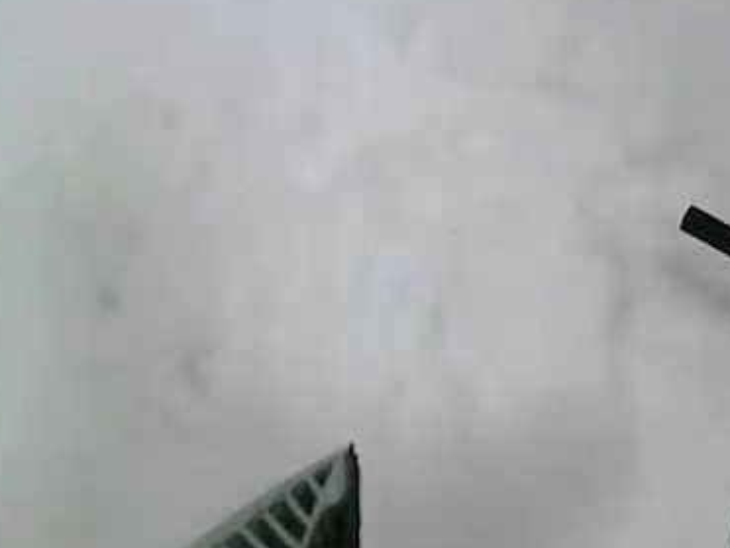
Question: Could you estimate how far pixel x=271, y=354 is from the camera? Round it.
Answer: 16 centimetres.

Question: distance pixel x=271, y=354 and pixel x=475, y=36
Round it.
Answer: 7 centimetres.

Question: In this picture, how far from the camera is pixel x=63, y=531? Round it.
Answer: 16 centimetres.

Question: How far from the camera would you say pixel x=407, y=370 is? Round it.
Answer: 15 centimetres.

Question: Give the depth of pixel x=375, y=230 relative to the camera. Round it.
Answer: 16 centimetres.

Question: So how far is pixel x=63, y=531 from pixel x=352, y=268? Round it.
Answer: 7 centimetres.

